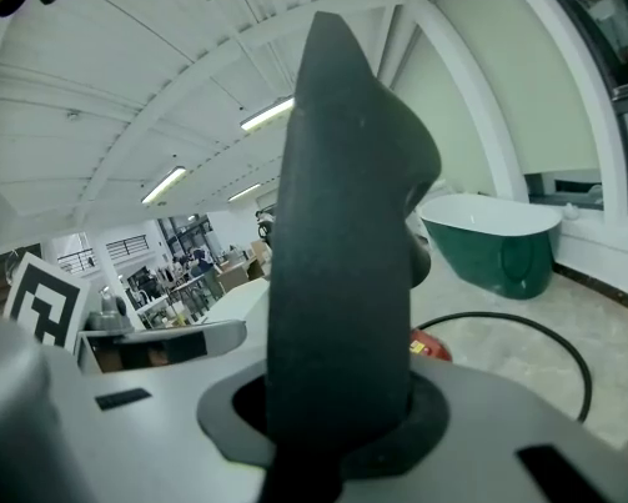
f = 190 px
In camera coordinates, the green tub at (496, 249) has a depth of 0.88 metres.
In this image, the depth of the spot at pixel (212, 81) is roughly 1.56 metres.
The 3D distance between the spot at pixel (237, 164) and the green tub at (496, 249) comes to 4.79 metres.
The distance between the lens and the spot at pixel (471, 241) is 1.05 metres.
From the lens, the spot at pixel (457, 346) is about 0.88 metres away.
